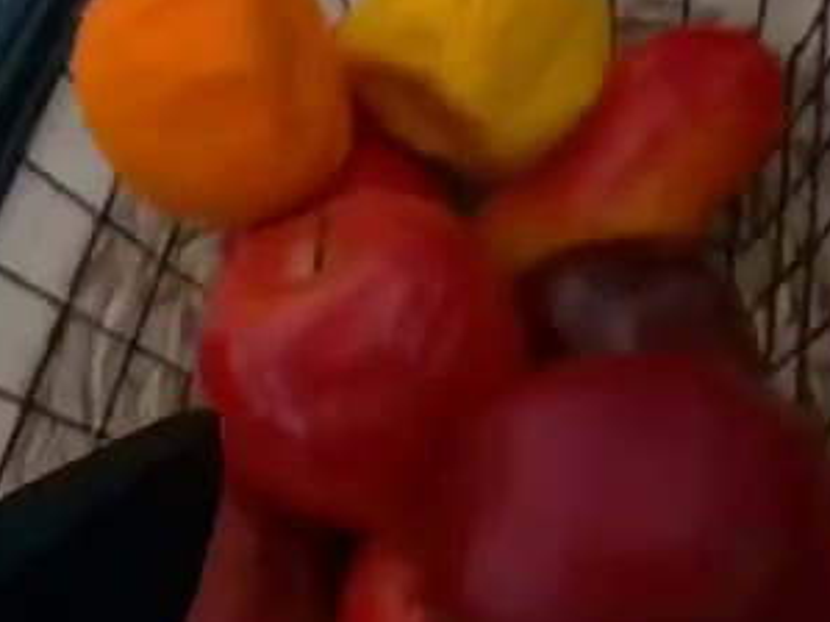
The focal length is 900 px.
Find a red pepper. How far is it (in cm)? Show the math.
Position in the image: (662, 126)
Edges: (591, 109), (706, 217)
Apparent span = sqrt((706 - 591)^2 + (217 - 109)^2) = 158 px
Real span: about 4.9 cm
Distance = focal length * real span / apparent span = 900 * 4.9 / 158 = 27.9 cm
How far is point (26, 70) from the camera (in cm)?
41.1
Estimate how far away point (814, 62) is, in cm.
35.7
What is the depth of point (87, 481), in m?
0.083
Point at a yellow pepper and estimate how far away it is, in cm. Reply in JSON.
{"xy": [484, 31], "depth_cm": 25.1}
